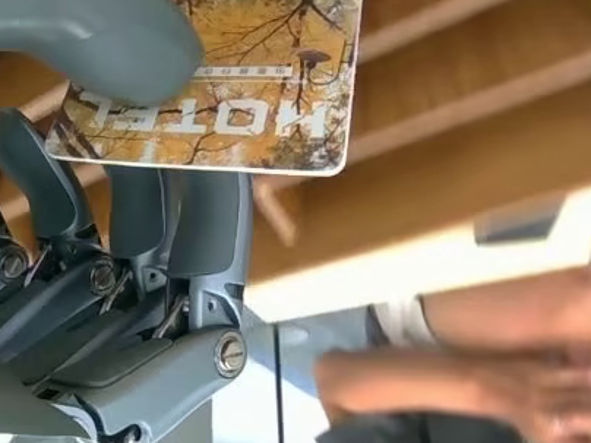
How far off is the point at (x=499, y=209) from whoever took this picture? Measure in mm. Answer in JSON.
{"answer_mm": 189}
The point at (x=465, y=72) is how far from the camera? Measure in mm. Answer in JSON.
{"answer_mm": 183}
In this photo, does the point at (x=438, y=116) lie less than 300 mm from the point the shot was taken from? Answer in JSON.
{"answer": true}
What's the camera depth reading for the point at (x=460, y=76)? Measure in mm. Answer in JSON.
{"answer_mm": 184}
How far apart, point to point, are the point at (x=499, y=209) and the point at (x=460, y=76)? Measure in mm. Answer in JSON.
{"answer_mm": 40}
